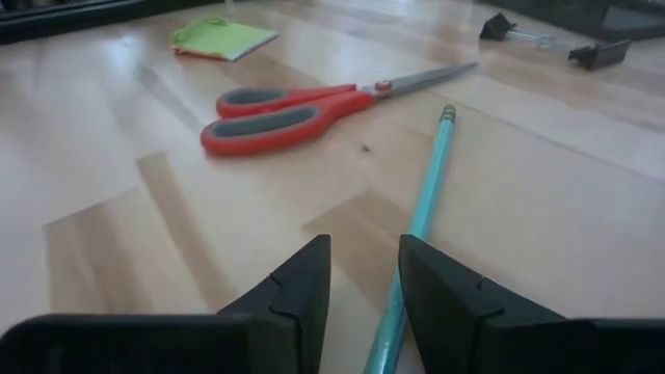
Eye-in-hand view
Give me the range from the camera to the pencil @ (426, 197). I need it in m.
0.139 m
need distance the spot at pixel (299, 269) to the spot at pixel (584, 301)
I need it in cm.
9.0 cm
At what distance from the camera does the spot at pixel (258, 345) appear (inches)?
1.5 in
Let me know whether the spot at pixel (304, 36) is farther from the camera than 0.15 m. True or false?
true
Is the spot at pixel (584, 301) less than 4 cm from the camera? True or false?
false
